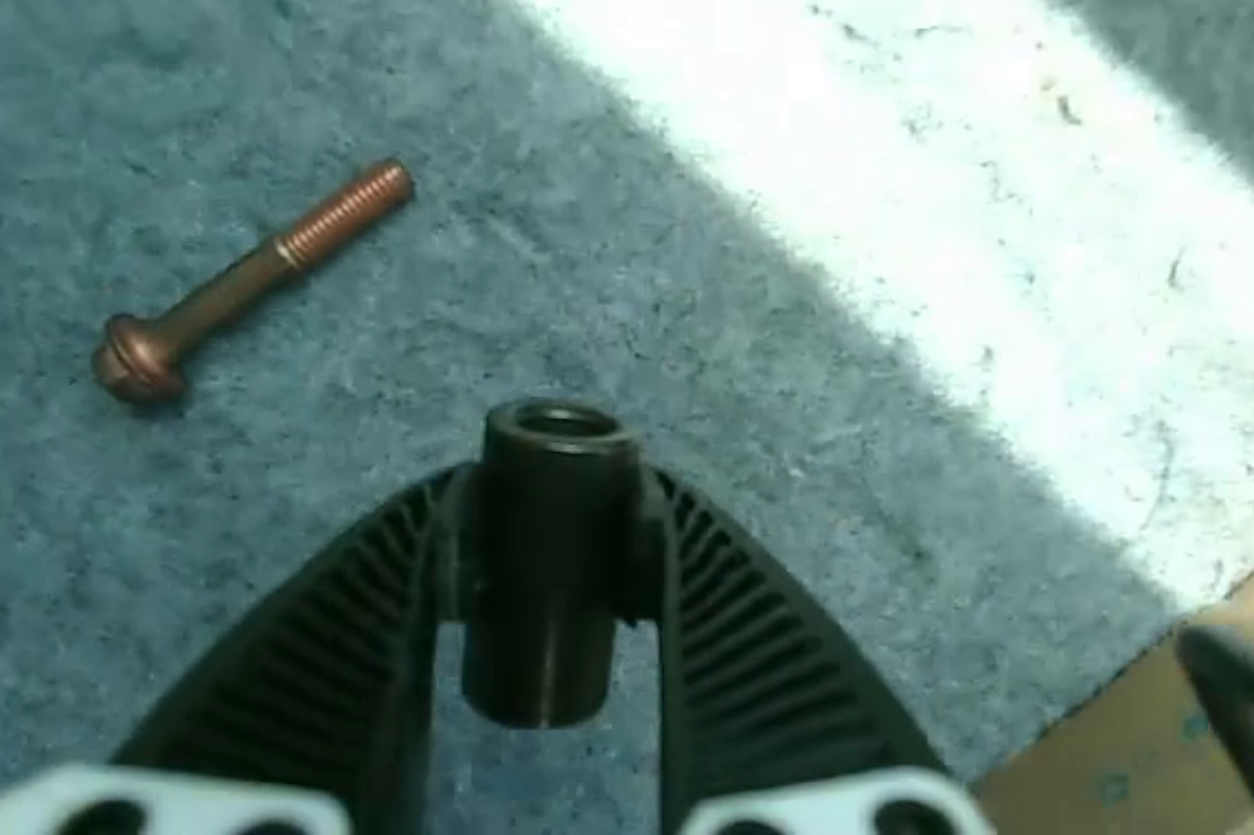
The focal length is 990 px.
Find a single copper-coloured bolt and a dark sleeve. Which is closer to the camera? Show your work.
Single copper-coloured bolt: at (251, 281), depth ≈ 20.3 cm
Dark sleeve: at (546, 605), depth ≈ 12.2 cm
Comparison: 12.2 < 20.3
Answer: dark sleeve
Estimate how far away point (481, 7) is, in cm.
20.1
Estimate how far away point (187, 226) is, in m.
0.209
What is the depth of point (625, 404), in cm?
21.7
